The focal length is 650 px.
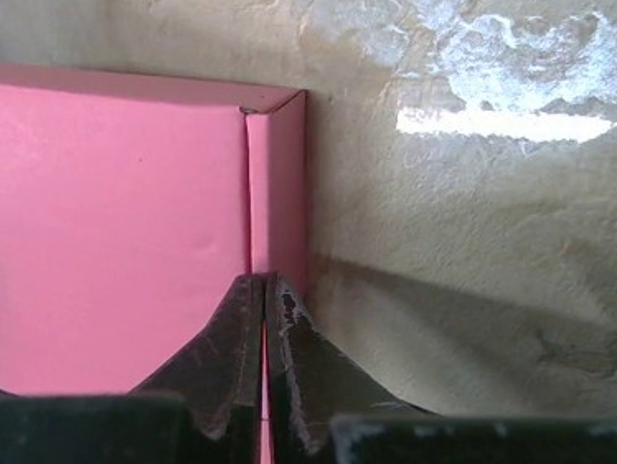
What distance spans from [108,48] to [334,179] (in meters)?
0.10

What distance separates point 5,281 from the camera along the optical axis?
0.595 ft

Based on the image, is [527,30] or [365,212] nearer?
[527,30]

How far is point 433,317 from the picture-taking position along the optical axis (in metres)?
0.15

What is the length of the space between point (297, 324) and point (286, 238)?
0.147ft

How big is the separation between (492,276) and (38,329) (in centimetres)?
12.8

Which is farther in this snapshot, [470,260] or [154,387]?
[470,260]

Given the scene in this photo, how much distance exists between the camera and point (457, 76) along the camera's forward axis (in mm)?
123

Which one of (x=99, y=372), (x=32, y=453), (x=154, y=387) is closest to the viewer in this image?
(x=32, y=453)

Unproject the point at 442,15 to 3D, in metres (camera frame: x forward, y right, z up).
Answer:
(0.121, 0.025, 0.040)

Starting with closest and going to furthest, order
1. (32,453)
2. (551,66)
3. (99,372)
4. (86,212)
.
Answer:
(32,453) → (551,66) → (86,212) → (99,372)

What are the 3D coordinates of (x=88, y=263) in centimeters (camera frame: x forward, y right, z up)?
(16.5, -5.7, -0.8)

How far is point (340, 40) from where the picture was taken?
139mm

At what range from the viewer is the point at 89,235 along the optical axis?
16.1cm

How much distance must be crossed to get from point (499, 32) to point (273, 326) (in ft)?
0.21

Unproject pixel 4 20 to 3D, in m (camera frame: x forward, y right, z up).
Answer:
(0.256, -0.125, 0.087)

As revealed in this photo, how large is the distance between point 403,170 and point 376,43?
27 mm

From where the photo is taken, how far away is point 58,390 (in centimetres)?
19.3

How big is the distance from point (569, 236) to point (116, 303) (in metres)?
0.11

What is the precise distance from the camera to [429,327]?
0.15 m

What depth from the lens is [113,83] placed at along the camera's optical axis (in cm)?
15.6

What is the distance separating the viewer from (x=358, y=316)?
0.535 ft
